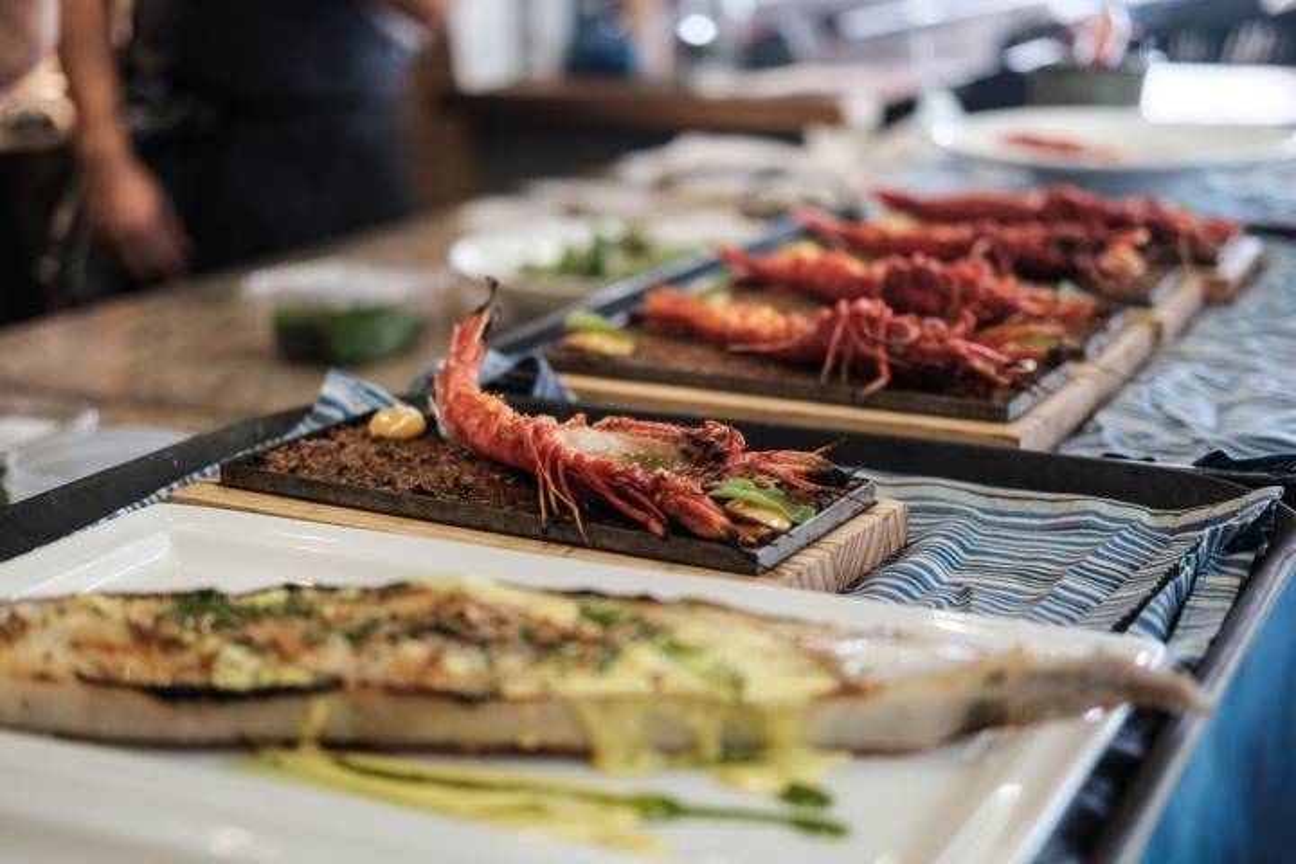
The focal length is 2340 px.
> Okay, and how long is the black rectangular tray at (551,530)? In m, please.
about 0.21 metres
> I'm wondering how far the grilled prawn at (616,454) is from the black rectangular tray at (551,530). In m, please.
about 0.05 metres
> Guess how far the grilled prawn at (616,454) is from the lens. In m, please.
about 0.80 metres
